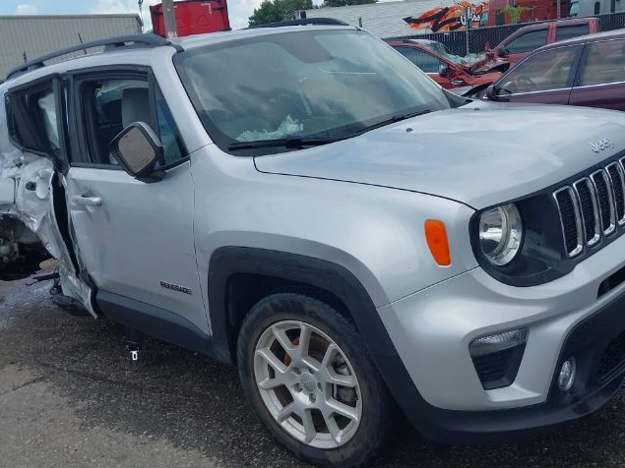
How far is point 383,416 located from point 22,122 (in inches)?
122

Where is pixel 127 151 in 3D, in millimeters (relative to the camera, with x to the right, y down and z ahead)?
(-834, -371, 3160)

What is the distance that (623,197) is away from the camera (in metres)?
2.86

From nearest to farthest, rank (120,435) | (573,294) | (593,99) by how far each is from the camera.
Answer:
(573,294), (120,435), (593,99)

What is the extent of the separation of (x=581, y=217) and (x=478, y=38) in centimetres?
1988

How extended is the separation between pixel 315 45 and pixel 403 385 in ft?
7.01

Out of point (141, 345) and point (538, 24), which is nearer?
point (141, 345)

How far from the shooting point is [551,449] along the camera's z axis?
2.94 metres

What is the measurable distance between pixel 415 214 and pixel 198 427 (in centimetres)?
177

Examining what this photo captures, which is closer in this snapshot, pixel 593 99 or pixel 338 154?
pixel 338 154

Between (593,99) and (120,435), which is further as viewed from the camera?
(593,99)

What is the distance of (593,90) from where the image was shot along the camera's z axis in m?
7.32

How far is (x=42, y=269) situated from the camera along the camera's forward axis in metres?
6.34

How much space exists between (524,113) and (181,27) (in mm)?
17863

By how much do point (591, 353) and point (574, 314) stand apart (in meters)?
0.20

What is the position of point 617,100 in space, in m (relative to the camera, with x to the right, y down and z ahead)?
(3.15, -1.38, 7.12)

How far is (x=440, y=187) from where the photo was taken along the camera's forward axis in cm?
243

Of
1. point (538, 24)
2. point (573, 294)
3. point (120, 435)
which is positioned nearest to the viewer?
point (573, 294)

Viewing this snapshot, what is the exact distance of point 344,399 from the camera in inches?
111

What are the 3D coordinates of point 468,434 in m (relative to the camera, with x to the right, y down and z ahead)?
(0.55, 0.70, 2.44)

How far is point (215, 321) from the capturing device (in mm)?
3143

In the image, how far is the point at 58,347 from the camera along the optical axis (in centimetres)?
479

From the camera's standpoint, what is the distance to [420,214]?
2.38 meters
